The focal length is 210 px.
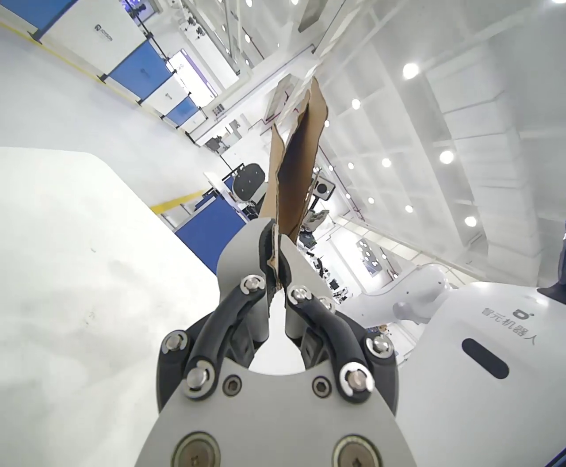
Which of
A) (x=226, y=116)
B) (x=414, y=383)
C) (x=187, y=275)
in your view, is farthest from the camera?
(x=226, y=116)

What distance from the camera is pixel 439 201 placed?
13.816ft

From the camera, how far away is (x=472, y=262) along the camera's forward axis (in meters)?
4.421

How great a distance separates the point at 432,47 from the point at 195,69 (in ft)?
17.405

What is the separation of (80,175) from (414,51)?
4.154 m

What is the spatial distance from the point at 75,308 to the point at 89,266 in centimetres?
8.8

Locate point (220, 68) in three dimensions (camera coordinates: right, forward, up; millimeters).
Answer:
(-1512, 5626, 4701)

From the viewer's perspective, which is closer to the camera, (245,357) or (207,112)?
(245,357)

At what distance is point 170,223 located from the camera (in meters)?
2.306

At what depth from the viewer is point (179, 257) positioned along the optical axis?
1.992ft

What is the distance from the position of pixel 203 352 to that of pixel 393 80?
4661 millimetres

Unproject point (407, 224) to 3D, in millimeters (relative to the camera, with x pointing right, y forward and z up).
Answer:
(3555, 5596, 385)

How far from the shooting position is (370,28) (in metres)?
3.060

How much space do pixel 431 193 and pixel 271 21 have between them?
16.735 feet

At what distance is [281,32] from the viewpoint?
4.386 m

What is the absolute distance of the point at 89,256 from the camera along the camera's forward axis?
1.160 ft

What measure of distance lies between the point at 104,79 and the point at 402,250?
765.2 cm

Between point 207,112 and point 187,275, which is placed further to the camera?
point 207,112

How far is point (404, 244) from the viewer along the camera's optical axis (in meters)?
6.089

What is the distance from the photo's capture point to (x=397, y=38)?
9.216 ft

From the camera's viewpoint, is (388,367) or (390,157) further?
(390,157)

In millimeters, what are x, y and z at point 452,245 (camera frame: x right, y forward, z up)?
(4061, 4686, -147)

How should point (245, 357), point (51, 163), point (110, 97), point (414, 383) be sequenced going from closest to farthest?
1. point (245, 357)
2. point (414, 383)
3. point (51, 163)
4. point (110, 97)
